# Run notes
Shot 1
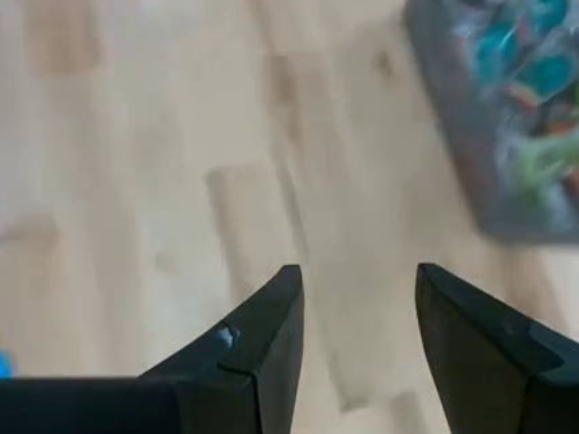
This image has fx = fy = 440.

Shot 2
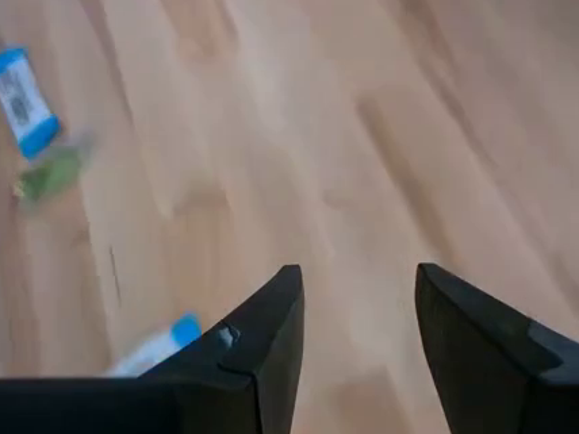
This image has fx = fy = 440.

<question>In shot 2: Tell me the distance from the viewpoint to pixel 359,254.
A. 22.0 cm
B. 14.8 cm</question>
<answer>A</answer>
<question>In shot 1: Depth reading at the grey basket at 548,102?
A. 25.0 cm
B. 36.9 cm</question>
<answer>A</answer>
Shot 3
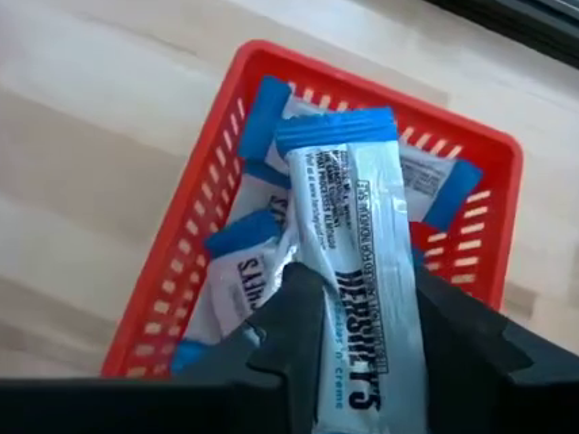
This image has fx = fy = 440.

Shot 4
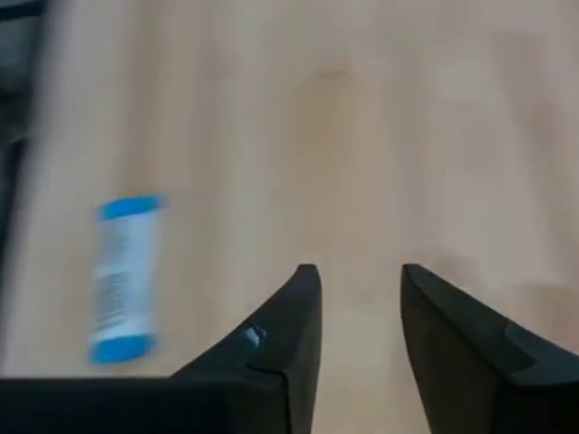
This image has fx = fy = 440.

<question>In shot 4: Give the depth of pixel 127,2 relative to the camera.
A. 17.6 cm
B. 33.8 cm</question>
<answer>B</answer>
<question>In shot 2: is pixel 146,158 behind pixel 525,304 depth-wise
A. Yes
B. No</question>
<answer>A</answer>
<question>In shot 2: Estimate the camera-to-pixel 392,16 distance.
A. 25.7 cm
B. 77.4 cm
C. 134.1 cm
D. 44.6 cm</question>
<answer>A</answer>
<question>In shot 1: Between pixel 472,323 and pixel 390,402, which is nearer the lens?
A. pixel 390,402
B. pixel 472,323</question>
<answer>B</answer>
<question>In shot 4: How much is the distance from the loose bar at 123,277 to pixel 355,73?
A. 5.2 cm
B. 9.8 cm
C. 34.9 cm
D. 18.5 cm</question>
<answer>D</answer>
